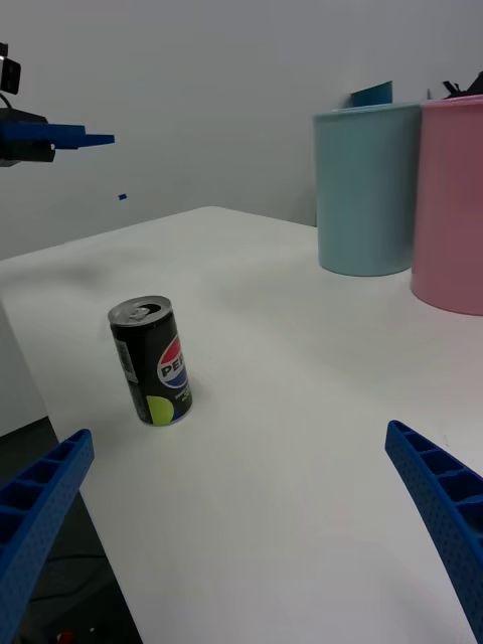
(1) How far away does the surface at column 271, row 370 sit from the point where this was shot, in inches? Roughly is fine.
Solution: 16 inches
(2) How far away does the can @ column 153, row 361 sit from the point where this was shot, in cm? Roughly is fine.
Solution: 32 centimeters
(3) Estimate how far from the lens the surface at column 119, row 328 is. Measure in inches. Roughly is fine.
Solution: 12 inches
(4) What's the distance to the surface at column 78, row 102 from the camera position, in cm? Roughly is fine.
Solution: 129 centimeters
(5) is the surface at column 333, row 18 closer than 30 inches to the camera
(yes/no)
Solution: No
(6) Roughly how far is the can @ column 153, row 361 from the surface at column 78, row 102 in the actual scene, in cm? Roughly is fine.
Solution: 132 centimeters
